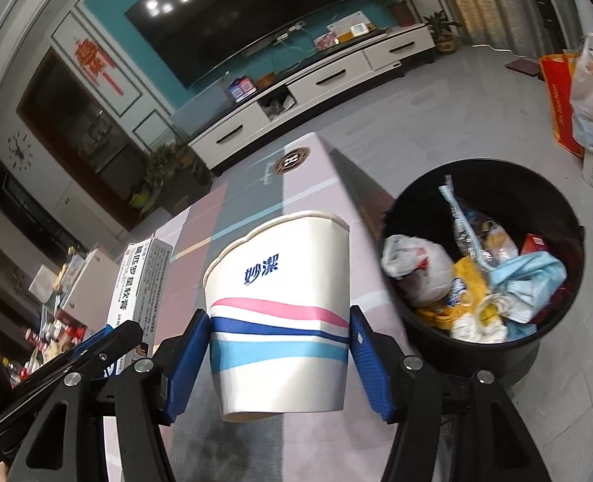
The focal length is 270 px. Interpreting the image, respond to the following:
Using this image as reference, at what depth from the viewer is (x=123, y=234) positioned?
263.1 centimetres

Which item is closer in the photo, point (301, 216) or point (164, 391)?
point (164, 391)

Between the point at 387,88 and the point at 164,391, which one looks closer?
the point at 164,391

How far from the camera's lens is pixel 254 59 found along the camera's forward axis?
1.661 metres

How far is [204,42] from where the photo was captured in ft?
4.852

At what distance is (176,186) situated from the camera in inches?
69.69

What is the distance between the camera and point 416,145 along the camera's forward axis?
1013 millimetres

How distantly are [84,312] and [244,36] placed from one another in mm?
1982

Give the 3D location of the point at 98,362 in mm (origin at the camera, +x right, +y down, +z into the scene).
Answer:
(-119, 74, 115)

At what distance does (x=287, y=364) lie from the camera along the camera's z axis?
9.0cm

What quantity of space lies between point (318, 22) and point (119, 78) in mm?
1666

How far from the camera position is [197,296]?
1.222 ft

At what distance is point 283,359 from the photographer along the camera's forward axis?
92mm

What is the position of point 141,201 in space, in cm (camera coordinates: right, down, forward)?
(-195.2, -50.6, 292.1)

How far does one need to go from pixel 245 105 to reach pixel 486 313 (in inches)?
72.40

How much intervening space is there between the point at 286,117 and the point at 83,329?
5.698 feet

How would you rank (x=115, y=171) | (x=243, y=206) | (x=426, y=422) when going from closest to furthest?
(x=426, y=422) < (x=243, y=206) < (x=115, y=171)

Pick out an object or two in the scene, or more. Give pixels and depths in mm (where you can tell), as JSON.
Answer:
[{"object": "paper cup", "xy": [280, 308], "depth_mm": 102}, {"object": "black trash bin", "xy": [558, 207]}]
